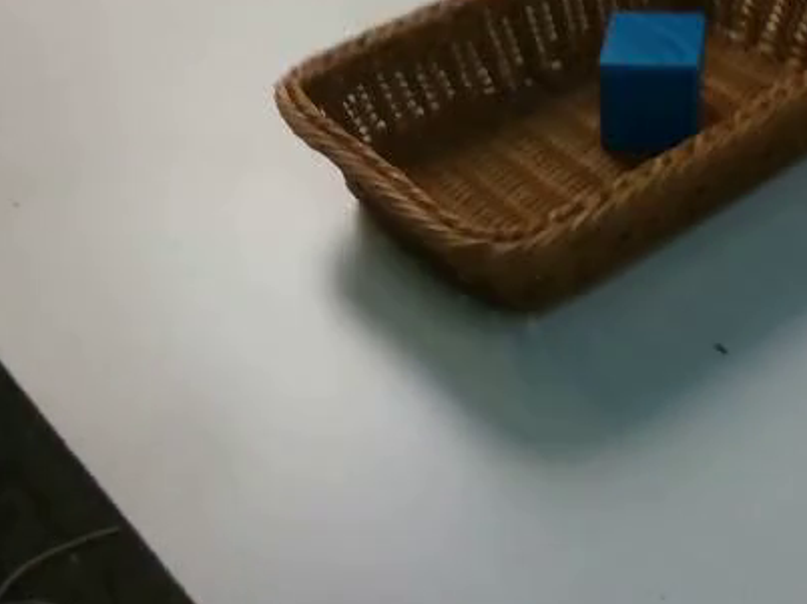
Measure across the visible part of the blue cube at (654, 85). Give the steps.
Actual size ≈ 5.0 cm
Endpoints: (601, 83), (701, 87)
Size in pixels = √((701 − 601)² + (87 − 83)²) = 100 px
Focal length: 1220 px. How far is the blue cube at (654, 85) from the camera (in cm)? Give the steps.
Depth = focal length × actual size / size in pixels = 1220 × 5.0 / 100 = 61.0 cm
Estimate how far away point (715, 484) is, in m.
0.504
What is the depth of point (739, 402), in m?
0.535
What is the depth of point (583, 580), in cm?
47.4
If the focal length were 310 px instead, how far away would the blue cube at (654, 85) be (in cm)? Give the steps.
Depth = focal length × actual size / size in pixels = 310 × 5.0 / 100 = 15.5 cm
